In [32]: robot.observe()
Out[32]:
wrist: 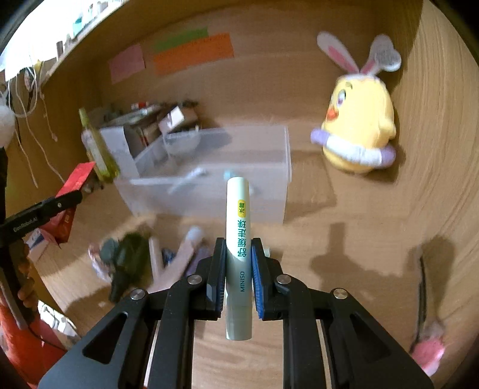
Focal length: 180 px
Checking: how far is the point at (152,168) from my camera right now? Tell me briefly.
Roughly 0.328 m from the viewpoint.
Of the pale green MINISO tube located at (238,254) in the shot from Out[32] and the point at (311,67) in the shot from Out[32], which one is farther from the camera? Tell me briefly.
I'd go with the point at (311,67) in the shot from Out[32].
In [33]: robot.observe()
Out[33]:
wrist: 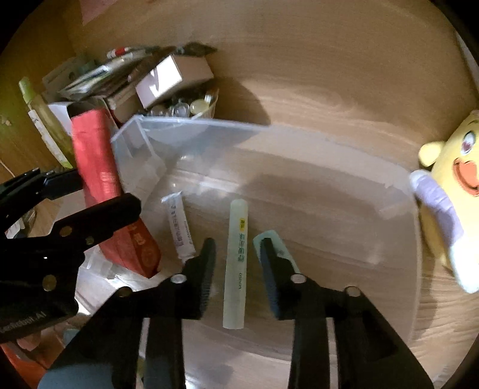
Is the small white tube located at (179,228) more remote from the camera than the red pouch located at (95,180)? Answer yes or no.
yes
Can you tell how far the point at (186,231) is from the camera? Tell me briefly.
Estimated at 0.168 m.
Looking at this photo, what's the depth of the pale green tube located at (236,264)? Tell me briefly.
Roughly 0.133 m.
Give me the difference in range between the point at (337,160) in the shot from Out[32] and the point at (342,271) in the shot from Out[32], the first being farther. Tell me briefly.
Approximately 0.097 m.
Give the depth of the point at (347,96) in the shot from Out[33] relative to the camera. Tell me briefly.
Approximately 0.163 m.
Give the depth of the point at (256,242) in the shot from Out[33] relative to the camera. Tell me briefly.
That's 0.152 m.
